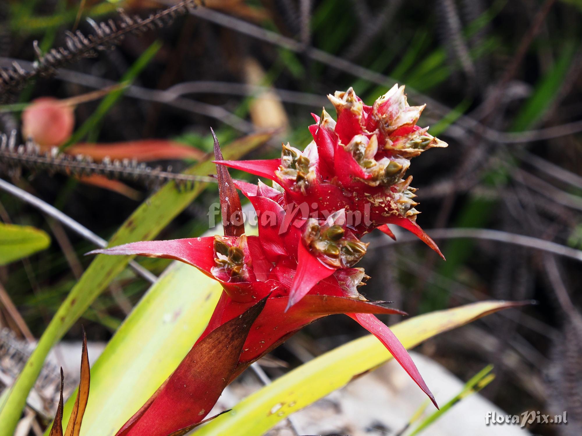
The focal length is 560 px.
The real-world width of the pink blurred fruit is close to 31mm.
Measured end to end, the red leaf with brown streak at <138, 150> is approximately 94mm.
The distance from the camera to the long green blade of grass at <114, 95> is 334mm.
The true width of the long green blade of grass at <114, 95> is 7mm.
Edge to edge, the red leaf with brown streak at <138, 150> spans 14mm.
